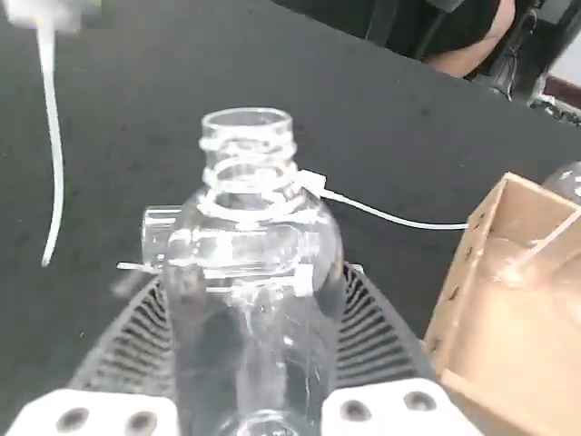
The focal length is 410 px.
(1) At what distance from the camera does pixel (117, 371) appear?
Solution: approx. 3 in
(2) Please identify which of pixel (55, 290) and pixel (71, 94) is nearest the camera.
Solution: pixel (55, 290)
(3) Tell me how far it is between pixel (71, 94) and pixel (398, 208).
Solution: approx. 11 in
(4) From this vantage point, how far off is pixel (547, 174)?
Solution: approx. 13 in
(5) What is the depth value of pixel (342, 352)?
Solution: approx. 4 in
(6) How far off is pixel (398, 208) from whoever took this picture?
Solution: approx. 12 in
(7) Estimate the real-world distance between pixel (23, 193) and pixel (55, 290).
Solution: approx. 3 in
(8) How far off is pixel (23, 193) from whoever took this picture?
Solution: approx. 11 in
